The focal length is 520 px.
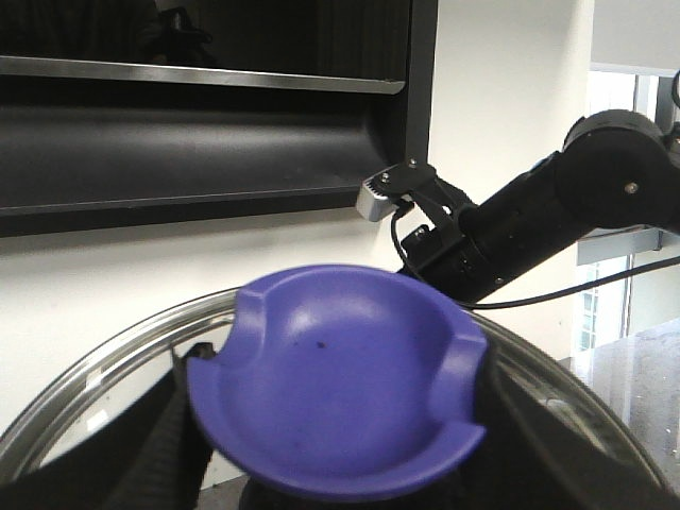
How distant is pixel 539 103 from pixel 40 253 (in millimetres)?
644

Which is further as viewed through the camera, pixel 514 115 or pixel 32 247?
pixel 514 115

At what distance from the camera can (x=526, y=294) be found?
0.805 meters

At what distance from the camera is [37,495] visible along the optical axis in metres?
0.062

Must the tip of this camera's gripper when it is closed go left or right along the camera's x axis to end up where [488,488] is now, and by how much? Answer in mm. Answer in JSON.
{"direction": "right", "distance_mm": 26}

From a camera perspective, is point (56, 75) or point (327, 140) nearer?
point (56, 75)

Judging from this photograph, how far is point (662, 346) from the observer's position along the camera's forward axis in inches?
36.21

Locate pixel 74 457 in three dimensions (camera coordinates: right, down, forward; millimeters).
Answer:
(-34, 29, 68)

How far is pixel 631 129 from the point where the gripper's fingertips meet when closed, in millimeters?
241

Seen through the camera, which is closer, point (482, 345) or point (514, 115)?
point (482, 345)

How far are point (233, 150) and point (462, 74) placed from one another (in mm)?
334

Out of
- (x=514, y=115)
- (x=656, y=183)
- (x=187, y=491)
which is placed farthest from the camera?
(x=514, y=115)

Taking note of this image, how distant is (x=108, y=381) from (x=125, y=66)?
0.317 meters

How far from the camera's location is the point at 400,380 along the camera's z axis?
0.341 feet

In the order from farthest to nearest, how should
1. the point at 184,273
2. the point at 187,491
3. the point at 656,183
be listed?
the point at 184,273
the point at 656,183
the point at 187,491

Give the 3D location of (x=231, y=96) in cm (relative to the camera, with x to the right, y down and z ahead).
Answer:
(-10.2, -12.9, 49.2)

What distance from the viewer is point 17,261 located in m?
0.456

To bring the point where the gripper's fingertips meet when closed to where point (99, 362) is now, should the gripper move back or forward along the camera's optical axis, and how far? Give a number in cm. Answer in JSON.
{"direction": "forward", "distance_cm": 4.3}

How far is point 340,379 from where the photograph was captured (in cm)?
10.5

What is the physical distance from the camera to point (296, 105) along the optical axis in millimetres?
530

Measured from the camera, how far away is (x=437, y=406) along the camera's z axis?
0.312 feet

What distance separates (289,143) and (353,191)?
8.1cm

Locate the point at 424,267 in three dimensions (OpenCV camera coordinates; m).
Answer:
(0.059, 0.024, 0.369)

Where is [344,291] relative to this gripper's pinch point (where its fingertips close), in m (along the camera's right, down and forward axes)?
(0.001, -0.020, 0.005)

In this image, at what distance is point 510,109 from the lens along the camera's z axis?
28.30 inches

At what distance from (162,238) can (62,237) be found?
0.086 metres

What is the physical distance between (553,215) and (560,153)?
37 mm
